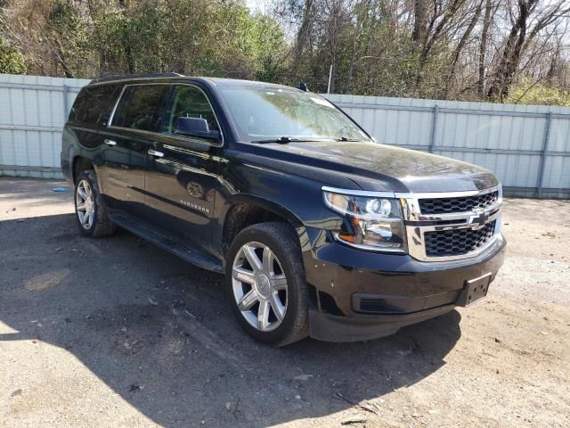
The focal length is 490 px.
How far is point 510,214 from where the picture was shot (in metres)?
9.20

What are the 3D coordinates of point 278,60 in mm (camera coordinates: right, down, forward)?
(-198, -4545, 14453)

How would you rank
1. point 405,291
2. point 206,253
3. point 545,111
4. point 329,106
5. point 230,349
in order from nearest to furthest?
point 405,291
point 230,349
point 206,253
point 329,106
point 545,111

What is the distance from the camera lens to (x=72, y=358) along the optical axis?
11.0ft

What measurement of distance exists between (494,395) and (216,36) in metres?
13.5

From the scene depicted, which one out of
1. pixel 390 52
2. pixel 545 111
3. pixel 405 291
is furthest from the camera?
pixel 390 52

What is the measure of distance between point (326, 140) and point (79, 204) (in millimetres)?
3650

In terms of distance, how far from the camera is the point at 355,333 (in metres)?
3.08

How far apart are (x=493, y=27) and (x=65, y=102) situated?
12970 millimetres

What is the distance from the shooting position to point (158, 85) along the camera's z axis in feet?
16.1

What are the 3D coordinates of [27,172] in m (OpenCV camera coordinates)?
(-5.79, -0.93, 10.97)

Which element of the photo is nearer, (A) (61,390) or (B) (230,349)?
(A) (61,390)

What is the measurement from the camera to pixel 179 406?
2859 mm

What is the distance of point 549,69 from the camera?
53.5ft

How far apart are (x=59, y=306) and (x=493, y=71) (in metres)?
14.8

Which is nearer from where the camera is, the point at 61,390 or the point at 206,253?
the point at 61,390

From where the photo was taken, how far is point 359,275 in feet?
9.51

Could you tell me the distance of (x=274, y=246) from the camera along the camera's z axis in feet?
10.7

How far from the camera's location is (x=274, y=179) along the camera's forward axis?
336cm

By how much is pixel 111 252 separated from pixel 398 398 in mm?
3772

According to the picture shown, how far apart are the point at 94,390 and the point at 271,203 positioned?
1.61 meters

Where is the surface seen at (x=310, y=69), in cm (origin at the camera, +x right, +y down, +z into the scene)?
(73, -416, 1412)
